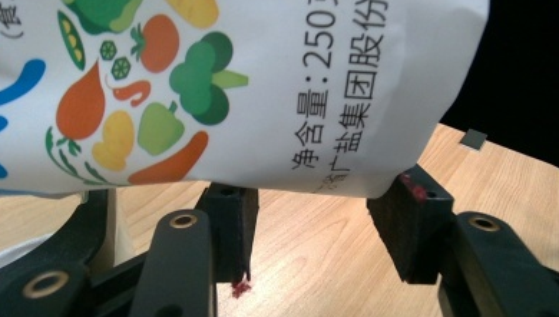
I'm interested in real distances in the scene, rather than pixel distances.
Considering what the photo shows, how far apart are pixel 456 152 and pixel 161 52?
1.100ft

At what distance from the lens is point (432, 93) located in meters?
0.062

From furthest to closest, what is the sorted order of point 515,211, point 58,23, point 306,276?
point 515,211, point 306,276, point 58,23

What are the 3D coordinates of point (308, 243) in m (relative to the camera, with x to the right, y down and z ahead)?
(0.019, 0.055, 0.204)

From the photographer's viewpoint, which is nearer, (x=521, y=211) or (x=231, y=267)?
(x=231, y=267)

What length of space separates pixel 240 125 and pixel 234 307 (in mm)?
134

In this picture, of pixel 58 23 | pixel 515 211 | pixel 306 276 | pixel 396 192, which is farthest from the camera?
pixel 515 211

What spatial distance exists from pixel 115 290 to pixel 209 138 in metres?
0.036

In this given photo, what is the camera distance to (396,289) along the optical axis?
181 mm

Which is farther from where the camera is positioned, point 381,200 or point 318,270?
point 318,270

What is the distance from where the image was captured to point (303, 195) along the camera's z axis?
0.242 metres

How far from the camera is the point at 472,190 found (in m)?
0.269

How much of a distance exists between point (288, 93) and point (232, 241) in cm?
3.7

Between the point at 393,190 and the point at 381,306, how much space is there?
11.9 centimetres

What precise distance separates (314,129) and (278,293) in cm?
13.7

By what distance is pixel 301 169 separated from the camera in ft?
0.218

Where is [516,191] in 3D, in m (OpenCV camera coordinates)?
(0.213, 0.030, 0.274)

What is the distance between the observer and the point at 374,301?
6.80 inches

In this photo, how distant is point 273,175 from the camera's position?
0.220 feet

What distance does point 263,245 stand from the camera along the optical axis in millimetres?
199

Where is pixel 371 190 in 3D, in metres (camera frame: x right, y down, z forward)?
(0.023, 0.008, 0.077)

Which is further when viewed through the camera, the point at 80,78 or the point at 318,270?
the point at 318,270

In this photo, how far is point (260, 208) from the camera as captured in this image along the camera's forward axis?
0.743 ft
